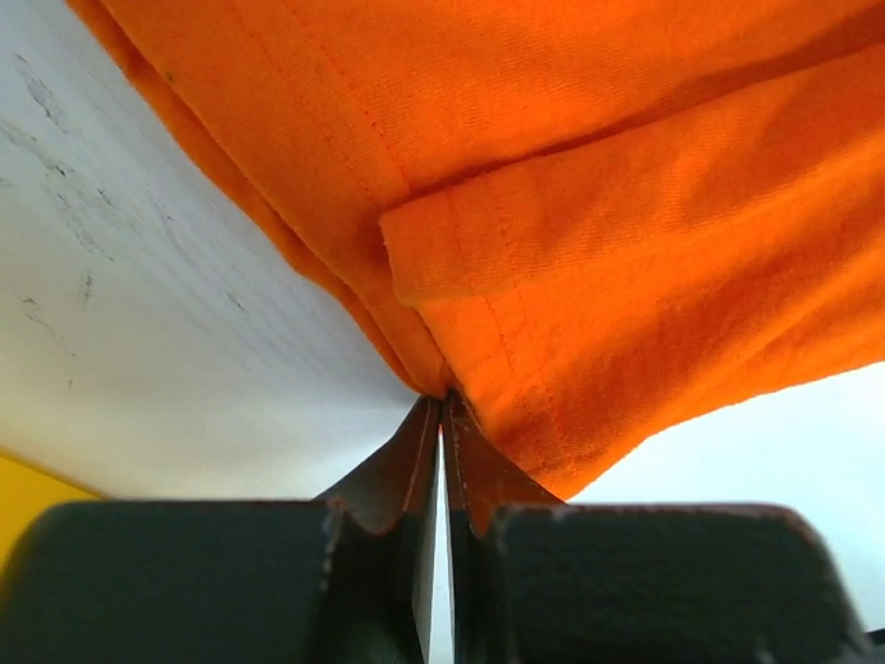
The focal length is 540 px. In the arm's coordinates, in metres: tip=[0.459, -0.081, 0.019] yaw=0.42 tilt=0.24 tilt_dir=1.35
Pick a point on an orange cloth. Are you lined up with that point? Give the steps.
Orange cloth: pixel (600, 215)
Where the gripper would land: (440, 403)
Gap right in the picture ~ 0.028 m
Gap up in the picture ~ 0.063 m
Picture right, in the arm's axes = (cos(yaw), sin(yaw)) = (cos(0.42), sin(0.42)) = (0.913, 0.408)
Picture up, in the arm's axes = (-sin(yaw), cos(yaw)) = (-0.408, 0.913)
Move = gap right * picture right + gap up * picture up = 0.028 * (0.913, 0.408) + 0.063 * (-0.408, 0.913) = (0.000, 0.069) m
Target = tip + move = (0.459, -0.081) + (0.000, 0.069) = (0.459, -0.012) m
Distance to move = sqrt(0.000**2 + 0.069**2) = 0.069 m
Lined up (within 0.02 m)? 0.069 >= 0.02, so no
